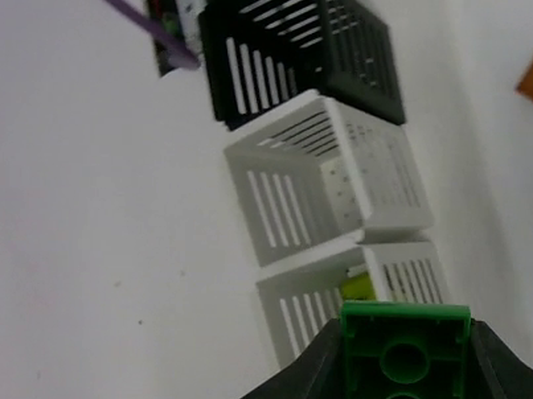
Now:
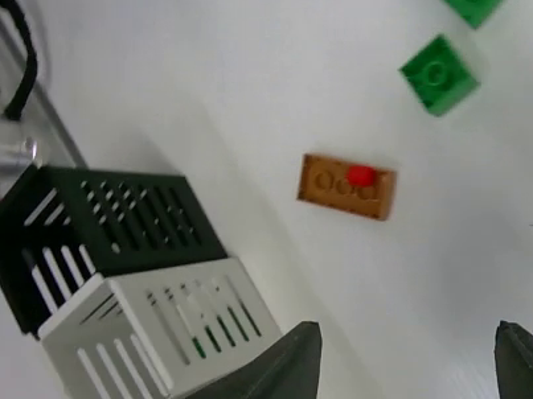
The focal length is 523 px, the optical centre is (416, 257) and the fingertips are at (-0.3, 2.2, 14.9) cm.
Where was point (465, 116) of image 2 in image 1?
out of view
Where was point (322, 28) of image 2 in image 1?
out of view
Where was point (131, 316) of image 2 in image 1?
[342, 139]
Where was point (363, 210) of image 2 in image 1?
out of view
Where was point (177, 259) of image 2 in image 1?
[374, 106]
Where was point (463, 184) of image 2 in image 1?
out of view
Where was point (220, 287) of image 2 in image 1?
[391, 146]
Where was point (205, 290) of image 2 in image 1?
[383, 144]
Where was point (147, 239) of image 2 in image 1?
[361, 72]
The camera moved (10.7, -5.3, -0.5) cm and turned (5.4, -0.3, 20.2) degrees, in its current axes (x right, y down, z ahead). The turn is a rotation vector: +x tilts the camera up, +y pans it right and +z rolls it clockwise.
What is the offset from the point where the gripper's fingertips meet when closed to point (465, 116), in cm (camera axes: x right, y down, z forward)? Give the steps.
Match in image 1: out of view, so can't triangulate
Depth ≈ 30.9 cm
Right of the camera = (x − centre x) × depth / focal length = (465 − 416) × 30.9 / 523 = 2.9 cm
Down from the camera = (y − centre y) × depth / focal length = (116 − 257) × 30.9 / 523 = -8.3 cm
From the fingertips = (right, down, depth) − fingertips = (2.9, -8.3, 30.9) − (-0.3, 2.2, 14.9) = (3.2, -10.5, 16.0) cm
Between the fingers? no
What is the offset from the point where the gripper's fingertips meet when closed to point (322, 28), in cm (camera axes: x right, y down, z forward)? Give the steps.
Match in image 1: out of view, so can't triangulate
Depth ≈ 34.0 cm
Right of the camera = (x − centre x) × depth / focal length = (322 − 416) × 34.0 / 523 = -6.1 cm
Down from the camera = (y − centre y) × depth / focal length = (28 − 257) × 34.0 / 523 = -14.9 cm
From the fingertips = (right, down, depth) − fingertips = (-6.1, -14.9, 34.0) − (-0.3, 2.2, 14.9) = (-5.8, -17.1, 19.1) cm
Between the fingers? no
